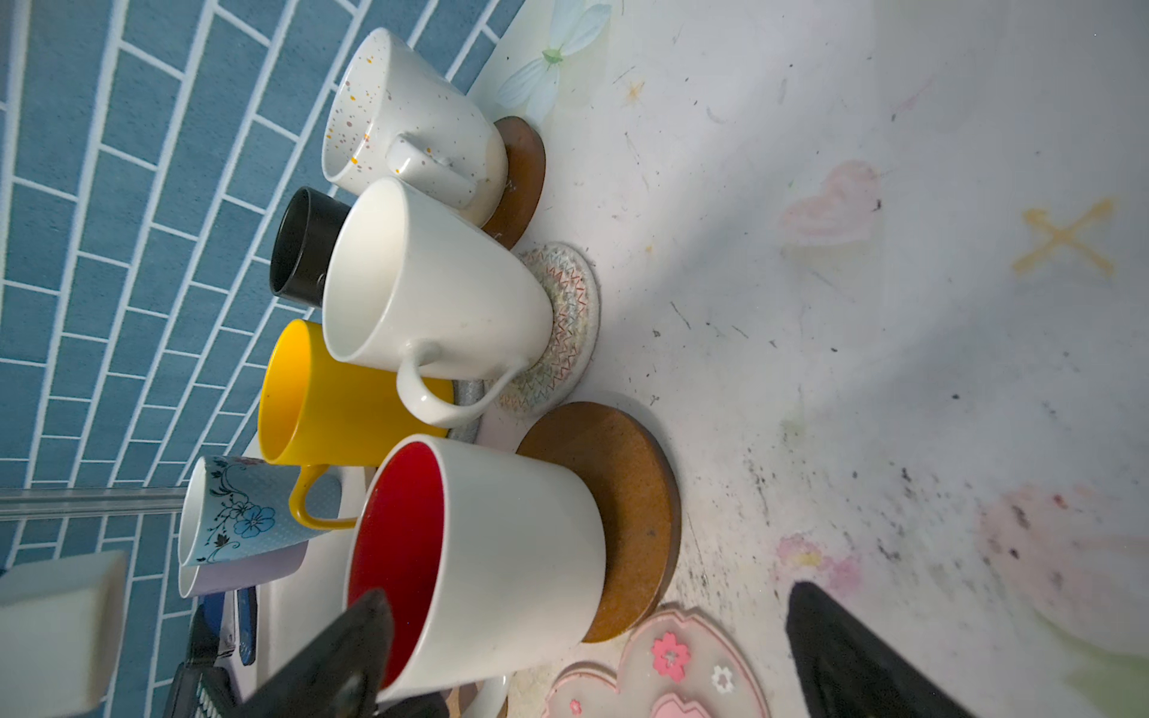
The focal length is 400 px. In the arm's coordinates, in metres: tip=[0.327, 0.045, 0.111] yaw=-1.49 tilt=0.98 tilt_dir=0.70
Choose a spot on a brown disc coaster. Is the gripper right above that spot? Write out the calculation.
Brown disc coaster: at (584, 437)
Spot straight below the gripper: (738, 559)
Gap right in the image ≈ -0.070 m
Gap up in the image ≈ 0.051 m
Image right, in the arm's axes = (cos(yaw), sin(yaw)) = (cos(-1.49), sin(-1.49)) = (0.081, -0.997)
Image up, in the arm's axes = (-sin(yaw), cos(yaw)) = (0.997, 0.081)
Move = gap right × image right + gap up × image up = -0.070 × (0.081, -0.997) + 0.051 × (0.997, 0.081) = (0.045, 0.074) m
New position = tip + move = (0.327, 0.045) + (0.045, 0.074) = (0.372, 0.119) m
Distance to move = √(0.045² + 0.074²) = 0.087 m
Lined up (within 0.02 m)? 0.087 ≥ 0.02, so no
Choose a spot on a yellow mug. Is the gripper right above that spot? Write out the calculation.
Yellow mug: at (333, 414)
Spot straight below the gripper: (738, 559)
Gap right in the image ≈ -0.184 m
Gap up in the image ≈ 0.065 m
Image right, in the arm's axes = (cos(yaw), sin(yaw)) = (cos(-1.49), sin(-1.49)) = (0.081, -0.997)
Image up, in the arm's axes = (-sin(yaw), cos(yaw)) = (0.997, 0.081)
Move = gap right × image right + gap up × image up = -0.184 × (0.081, -0.997) + 0.065 × (0.997, 0.081) = (0.050, 0.189) m
New position = tip + move = (0.327, 0.045) + (0.050, 0.189) = (0.377, 0.234) m
Distance to move = √(0.050² + 0.189²) = 0.196 m
Lined up (within 0.02 m)? 0.196 ≥ 0.02, so no
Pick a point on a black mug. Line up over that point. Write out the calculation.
Black mug: at (301, 267)
Spot straight below the gripper: (738, 559)
Gap right in the image ≈ -0.245 m
Gap up in the image ≈ 0.168 m
Image right, in the arm's axes = (cos(yaw), sin(yaw)) = (cos(-1.49), sin(-1.49)) = (0.081, -0.997)
Image up, in the arm's axes = (-sin(yaw), cos(yaw)) = (0.997, 0.081)
Move = gap right × image right + gap up × image up = -0.245 × (0.081, -0.997) + 0.168 × (0.997, 0.081) = (0.148, 0.258) m
New position = tip + move = (0.327, 0.045) + (0.148, 0.258) = (0.475, 0.303) m
Distance to move = √(0.148² + 0.258²) = 0.297 m
Lined up already (within 0.02 m)? 0.297 ≥ 0.02, so no
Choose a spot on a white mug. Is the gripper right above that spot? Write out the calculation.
White mug: at (409, 128)
Spot straight below the gripper: (738, 559)
Gap right in the image ≈ -0.127 m
Gap up in the image ≈ 0.213 m
Image right, in the arm's axes = (cos(yaw), sin(yaw)) = (cos(-1.49), sin(-1.49)) = (0.081, -0.997)
Image up, in the arm's axes = (-sin(yaw), cos(yaw)) = (0.997, 0.081)
Move = gap right × image right + gap up × image up = -0.127 × (0.081, -0.997) + 0.213 × (0.997, 0.081) = (0.202, 0.144) m
New position = tip + move = (0.327, 0.045) + (0.202, 0.144) = (0.529, 0.189) m
Distance to move = √(0.202² + 0.144²) = 0.248 m
Lined up (within 0.02 m)? 0.248 ≥ 0.02, so no
